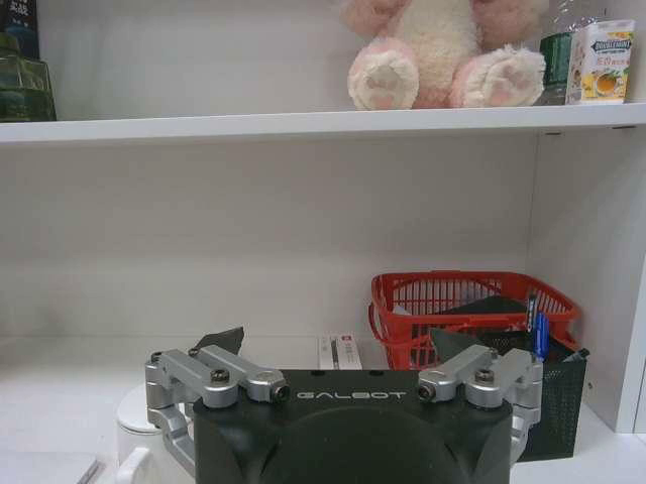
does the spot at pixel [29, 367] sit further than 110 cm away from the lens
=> no
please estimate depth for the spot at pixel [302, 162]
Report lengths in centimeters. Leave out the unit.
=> 62.0
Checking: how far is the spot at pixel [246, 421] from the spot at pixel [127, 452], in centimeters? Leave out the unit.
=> 28.6
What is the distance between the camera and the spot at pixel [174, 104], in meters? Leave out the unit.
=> 0.609
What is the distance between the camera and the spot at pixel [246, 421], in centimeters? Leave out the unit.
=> 11.0
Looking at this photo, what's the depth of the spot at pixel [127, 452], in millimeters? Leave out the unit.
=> 327
